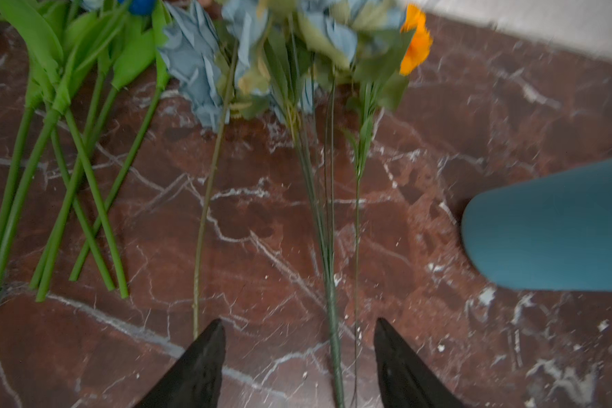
Suppose the robot picks up the blue vase, then the leaf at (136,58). Which way does its hand move between the picks, left or right?
Answer: Left.
Which direction, left or right, do you sweep the orange marigold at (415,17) to get it farther from the gripper, as the camera sees it?
Answer: Right.
Packing a shelf left to right in the order shown in the photo, does the orange marigold go in after or before the leaf?
Answer: After.
With the gripper at the image centre, which of its sides is more likely to bump the blue vase, right or left?
Answer: Right.
